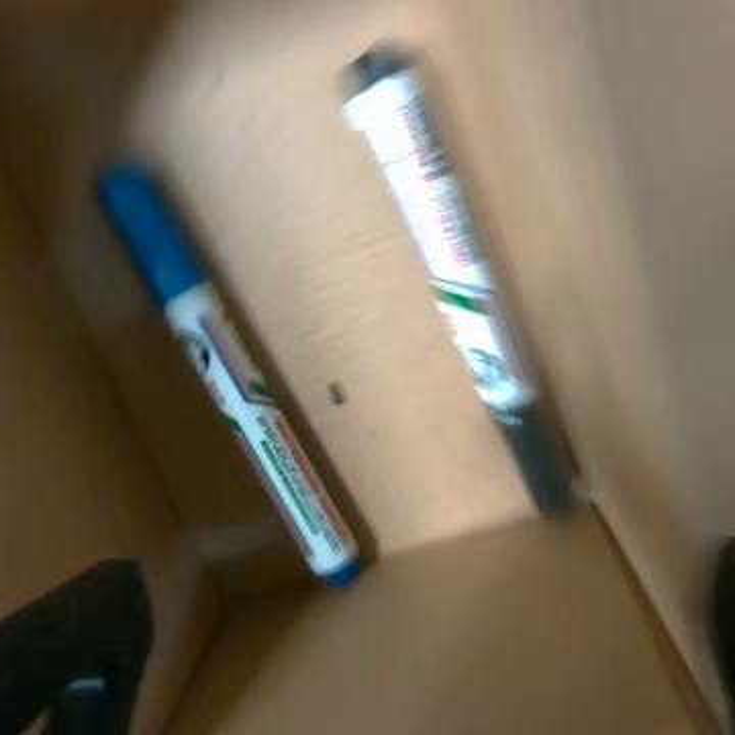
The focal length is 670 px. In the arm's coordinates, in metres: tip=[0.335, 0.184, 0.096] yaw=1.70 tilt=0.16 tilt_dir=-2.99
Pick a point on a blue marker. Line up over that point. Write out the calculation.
Blue marker: pixel (135, 207)
Going straight down, the gripper lands at: (421, 384)
Error right in the picture ≈ -0.079 m
Error up in the picture ≈ 0.052 m
Picture right, in the arm's axes = (cos(yaw), sin(yaw)) = (cos(1.70), sin(1.70)) = (-0.129, 0.992)
Picture up, in the arm's axes = (-sin(yaw), cos(yaw)) = (-0.992, -0.129)
Move = error right × picture right + error up × picture up = -0.079 × (-0.129, 0.992) + 0.052 × (-0.992, -0.129) = (-0.041, -0.085) m
Goal = tip + move = (0.335, 0.184) + (-0.041, -0.085) = (0.294, 0.099) m
Length of the move = √((-0.041)² + (-0.085)²) = 0.094 m
Lined up before moving (within 0.02 m)? 0.094 ≥ 0.02, so no
